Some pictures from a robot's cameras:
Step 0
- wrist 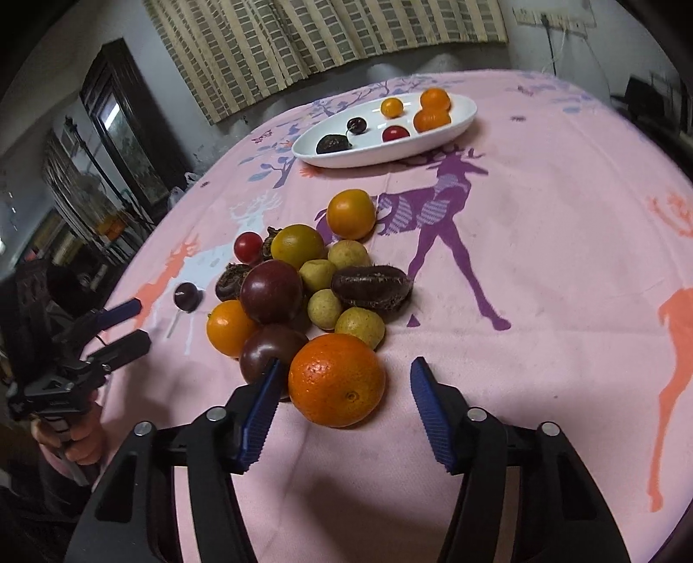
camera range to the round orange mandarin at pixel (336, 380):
10.1 centimetres
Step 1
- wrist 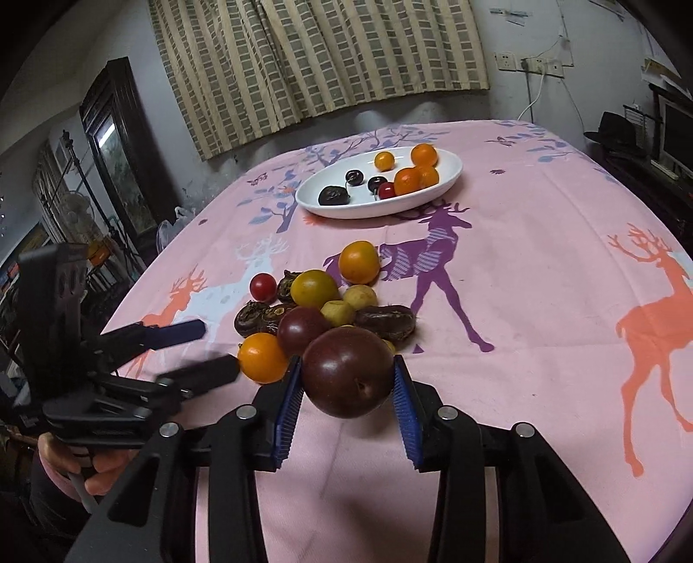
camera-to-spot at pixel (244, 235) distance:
41.1 centimetres
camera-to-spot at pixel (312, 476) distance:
13.1 centimetres
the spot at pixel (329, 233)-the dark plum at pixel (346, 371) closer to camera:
the dark plum at pixel (346, 371)
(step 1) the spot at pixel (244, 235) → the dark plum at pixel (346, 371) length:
37.4 centimetres
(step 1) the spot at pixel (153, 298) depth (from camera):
36.3 centimetres
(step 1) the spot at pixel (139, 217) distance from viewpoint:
134.2 centimetres
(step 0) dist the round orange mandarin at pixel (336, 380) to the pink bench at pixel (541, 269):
13.2 centimetres
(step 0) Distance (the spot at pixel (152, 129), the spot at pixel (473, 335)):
182.6 centimetres
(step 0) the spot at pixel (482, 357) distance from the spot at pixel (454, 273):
5.6 centimetres
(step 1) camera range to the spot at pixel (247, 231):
41.7 centimetres
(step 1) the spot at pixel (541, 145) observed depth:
37.0 centimetres
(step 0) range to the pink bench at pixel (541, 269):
12.8 centimetres
